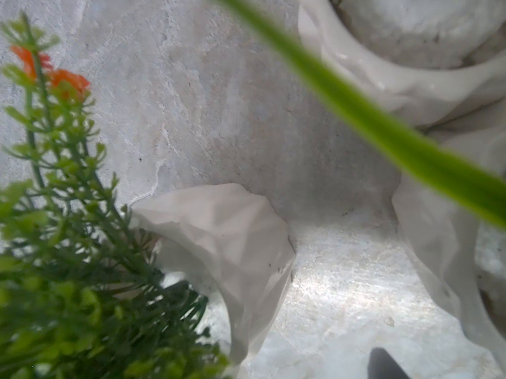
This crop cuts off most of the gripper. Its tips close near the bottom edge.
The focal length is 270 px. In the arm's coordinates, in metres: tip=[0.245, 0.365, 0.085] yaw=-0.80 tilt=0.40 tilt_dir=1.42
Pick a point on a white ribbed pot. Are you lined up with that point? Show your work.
White ribbed pot: at (426, 96)
Spot straight below the gripper: (321, 279)
Error right in the picture: about 0.038 m
Error up in the picture: about 0.083 m
Picture right, in the arm's axes = (cos(yaw), sin(yaw)) = (cos(-0.80), sin(-0.80)) = (0.697, -0.717)
Picture up, in the arm's axes = (-sin(yaw), cos(yaw)) = (0.717, 0.697)
Move = error right * picture right + error up * picture up = 0.038 * (0.697, -0.717) + 0.083 * (0.717, 0.697) = (0.086, 0.031) m
Goal = tip + move = (0.245, 0.365) + (0.086, 0.031) = (0.331, 0.396) m
Distance to move = sqrt(0.086^2 + 0.031^2) = 0.091 m
Lined up (within 0.02 m)? 0.091 >= 0.02, so no
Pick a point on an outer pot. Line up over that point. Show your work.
Outer pot: at (497, 131)
Spot straight below the gripper: (321, 279)
Error right in the picture: about 0.057 m
Error up in the picture: about 0.074 m
Picture right, in the arm's axes = (cos(yaw), sin(yaw)) = (cos(-0.80), sin(-0.80)) = (0.697, -0.717)
Picture up, in the arm's axes = (-sin(yaw), cos(yaw)) = (0.717, 0.697)
Move = error right * picture right + error up * picture up = 0.057 * (0.697, -0.717) + 0.074 * (0.717, 0.697) = (0.093, 0.011) m
Goal = tip + move = (0.245, 0.365) + (0.093, 0.011) = (0.338, 0.376) m
Distance to move = sqrt(0.093^2 + 0.011^2) = 0.094 m
Lined up before the move (within 0.02 m)? 0.094 >= 0.02, so no
